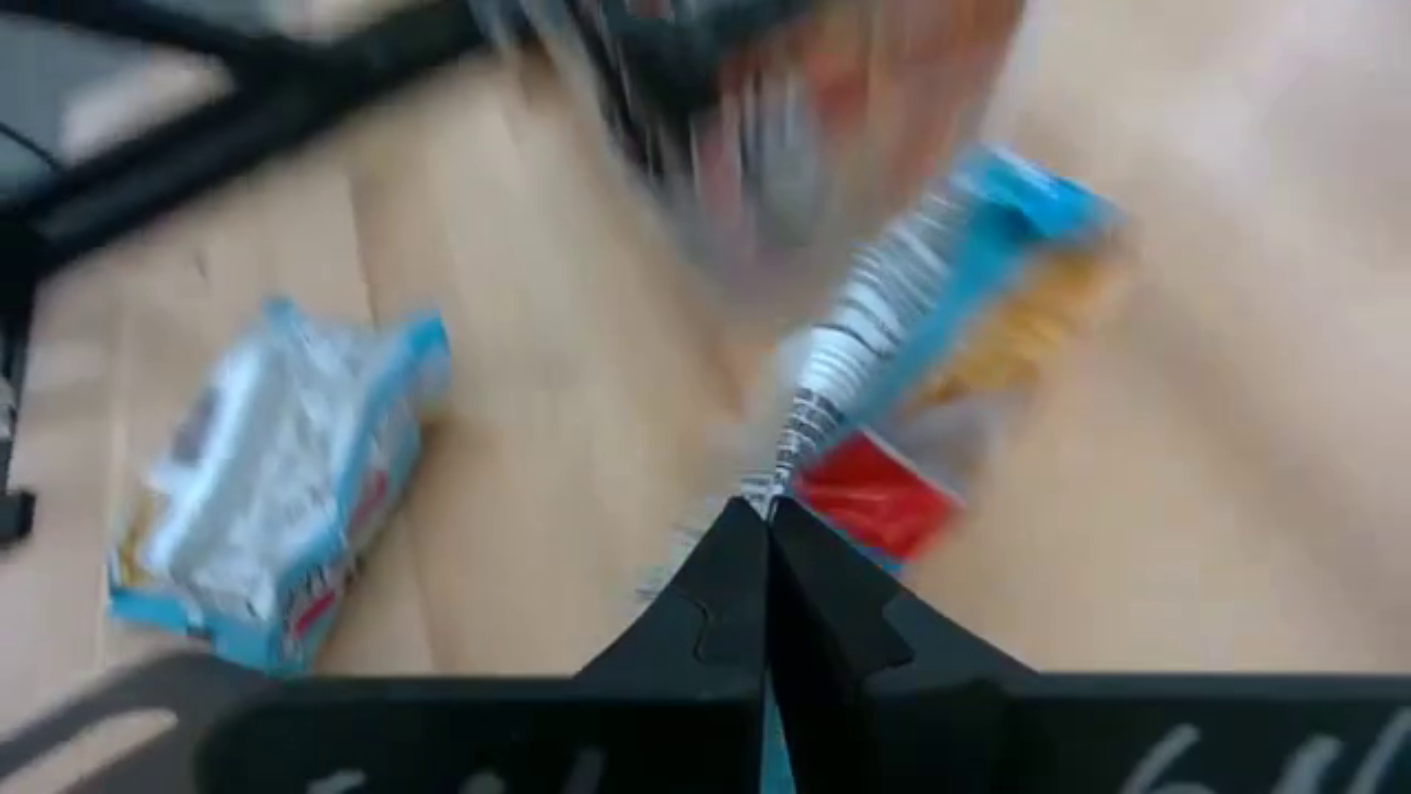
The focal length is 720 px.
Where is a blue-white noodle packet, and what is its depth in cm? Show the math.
Pixel: (261, 503)
Edges: (192, 636), (356, 324)
Size in the image = √((356 − 192)² + (636 − 324)²) = 352 px
Real size ≈ 12.2 cm
Depth = focal length × real size ÷ size in the image = 720 × 12.2 ÷ 352 = 25.0 cm
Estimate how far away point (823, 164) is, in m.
0.214
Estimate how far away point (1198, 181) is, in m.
0.256
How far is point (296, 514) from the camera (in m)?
0.243
